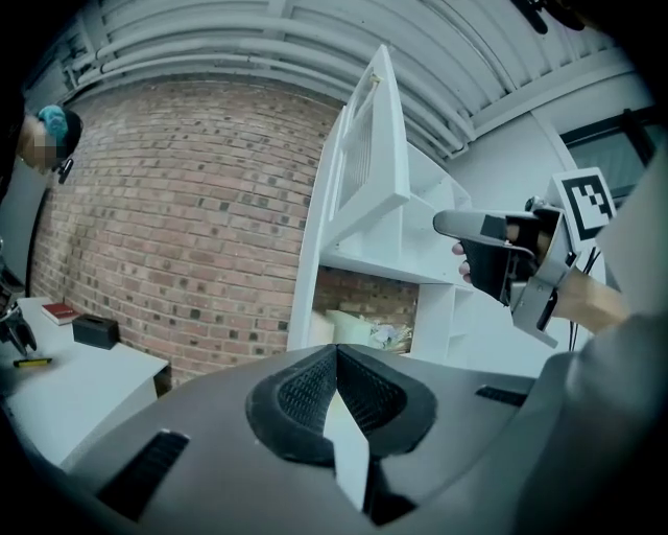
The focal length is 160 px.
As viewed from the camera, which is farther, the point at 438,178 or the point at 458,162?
the point at 458,162

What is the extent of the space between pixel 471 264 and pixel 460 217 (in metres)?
0.06

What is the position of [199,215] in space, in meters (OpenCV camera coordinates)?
(-0.583, -0.218, 0.536)

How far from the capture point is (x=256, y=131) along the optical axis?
63.8cm

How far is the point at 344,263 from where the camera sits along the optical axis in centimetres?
57.6

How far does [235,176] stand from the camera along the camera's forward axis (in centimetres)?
60.0

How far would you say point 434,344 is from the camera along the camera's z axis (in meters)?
0.69

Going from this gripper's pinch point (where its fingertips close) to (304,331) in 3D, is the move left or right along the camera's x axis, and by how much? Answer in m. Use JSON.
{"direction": "left", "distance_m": 0.088}

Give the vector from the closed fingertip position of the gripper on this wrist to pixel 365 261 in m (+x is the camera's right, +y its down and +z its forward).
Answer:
(0.083, -0.068, 0.361)

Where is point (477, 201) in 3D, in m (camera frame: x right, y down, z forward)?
(1.239, -0.572, 1.045)

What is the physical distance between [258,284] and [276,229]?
253 millimetres

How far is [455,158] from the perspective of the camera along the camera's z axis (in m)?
1.24

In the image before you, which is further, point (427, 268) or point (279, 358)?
point (427, 268)

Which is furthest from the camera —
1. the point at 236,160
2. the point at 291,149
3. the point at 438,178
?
the point at 438,178

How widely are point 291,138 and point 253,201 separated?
0.44 m

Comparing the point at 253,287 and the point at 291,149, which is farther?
the point at 291,149

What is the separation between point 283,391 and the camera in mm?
57

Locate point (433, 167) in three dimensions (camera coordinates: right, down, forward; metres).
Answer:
(0.554, -0.560, 0.723)

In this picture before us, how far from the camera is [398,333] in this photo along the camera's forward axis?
1.691 ft

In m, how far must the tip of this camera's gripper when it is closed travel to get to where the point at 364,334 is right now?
0.35

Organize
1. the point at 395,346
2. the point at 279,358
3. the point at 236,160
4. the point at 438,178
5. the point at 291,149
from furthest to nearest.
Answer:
the point at 438,178
the point at 291,149
the point at 236,160
the point at 395,346
the point at 279,358

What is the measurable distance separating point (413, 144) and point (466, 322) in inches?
60.10

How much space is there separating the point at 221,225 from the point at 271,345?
1.845 feet

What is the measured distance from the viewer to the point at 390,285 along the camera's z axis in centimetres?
88.9

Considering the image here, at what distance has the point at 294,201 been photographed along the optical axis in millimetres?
704

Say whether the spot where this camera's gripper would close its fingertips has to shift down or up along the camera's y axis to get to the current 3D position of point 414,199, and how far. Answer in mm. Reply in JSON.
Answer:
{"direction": "up", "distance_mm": 340}

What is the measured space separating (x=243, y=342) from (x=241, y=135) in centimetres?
101.4
